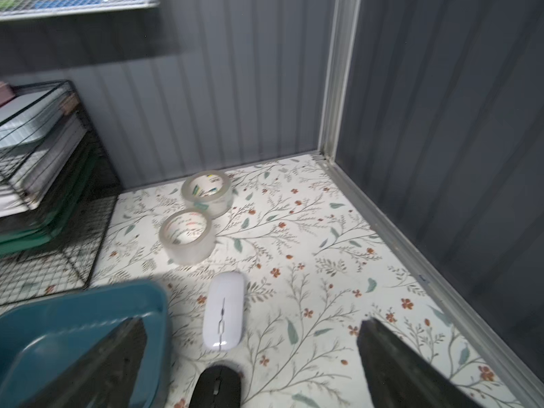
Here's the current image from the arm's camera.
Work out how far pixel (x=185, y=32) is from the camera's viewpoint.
44.8 cm.
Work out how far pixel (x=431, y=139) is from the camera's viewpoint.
40.1 cm.
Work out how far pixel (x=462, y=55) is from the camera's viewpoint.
33.1 cm.
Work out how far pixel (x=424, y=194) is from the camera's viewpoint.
43.7 cm.
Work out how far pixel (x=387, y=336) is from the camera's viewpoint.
8.6 cm.
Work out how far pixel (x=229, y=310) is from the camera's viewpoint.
33.7 cm.
